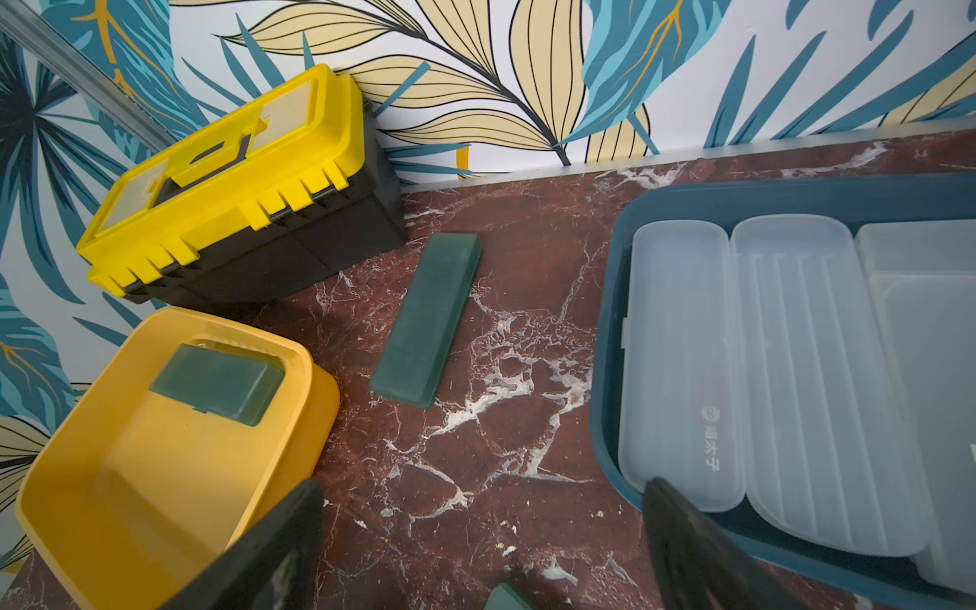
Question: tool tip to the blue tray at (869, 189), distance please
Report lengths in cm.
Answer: 35.1 cm.

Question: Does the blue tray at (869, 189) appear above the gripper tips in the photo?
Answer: Yes.

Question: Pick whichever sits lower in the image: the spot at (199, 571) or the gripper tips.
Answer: The spot at (199, 571).

